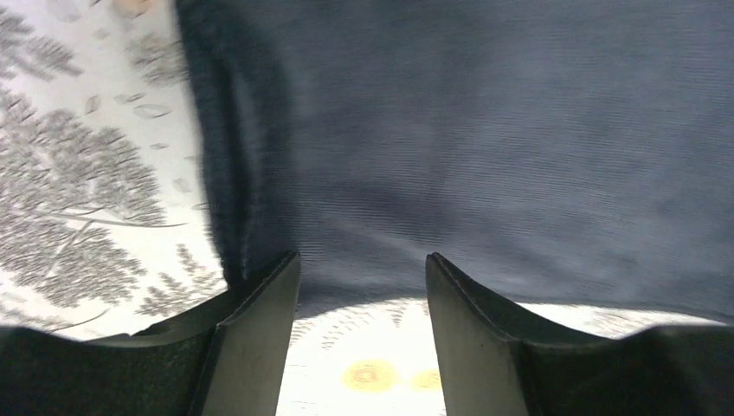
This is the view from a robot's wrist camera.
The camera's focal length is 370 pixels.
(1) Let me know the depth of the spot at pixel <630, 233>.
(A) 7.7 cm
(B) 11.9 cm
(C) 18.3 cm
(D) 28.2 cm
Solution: (C) 18.3 cm
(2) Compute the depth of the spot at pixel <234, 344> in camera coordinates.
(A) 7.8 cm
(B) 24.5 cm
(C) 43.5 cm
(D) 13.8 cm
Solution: (A) 7.8 cm
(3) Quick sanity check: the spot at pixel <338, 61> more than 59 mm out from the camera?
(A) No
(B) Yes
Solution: (B) Yes
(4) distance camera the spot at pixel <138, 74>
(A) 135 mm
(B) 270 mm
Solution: (A) 135 mm
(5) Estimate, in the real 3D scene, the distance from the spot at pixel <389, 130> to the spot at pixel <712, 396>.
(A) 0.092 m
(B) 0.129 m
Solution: (B) 0.129 m
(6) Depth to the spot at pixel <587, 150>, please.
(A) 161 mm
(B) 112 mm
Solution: (A) 161 mm
